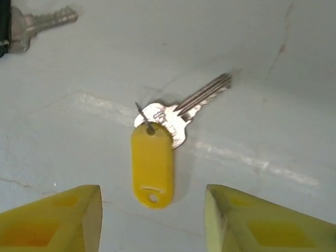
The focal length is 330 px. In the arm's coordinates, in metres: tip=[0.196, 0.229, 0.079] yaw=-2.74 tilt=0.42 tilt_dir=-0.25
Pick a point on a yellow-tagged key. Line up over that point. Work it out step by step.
Yellow-tagged key: pixel (152, 168)
Where the gripper would land: (200, 124)
Gap right in the image ≈ -0.023 m
Gap up in the image ≈ -0.025 m
Image right, in the arm's axes = (cos(yaw), sin(yaw)) = (cos(-2.74), sin(-2.74)) = (-0.920, -0.391)
Image up, in the arm's axes = (-sin(yaw), cos(yaw)) = (0.391, -0.920)
Move = gap right · image right + gap up · image up = -0.023 · (-0.920, -0.391) + (-0.025) · (0.391, -0.920) = (0.011, 0.032) m
Target = tip + move = (0.196, 0.229) + (0.011, 0.032) = (0.207, 0.261) m
Length of the move = √(0.011² + 0.032²) = 0.034 m
Already lined up (within 0.02 m)? 0.034 ≥ 0.02, so no
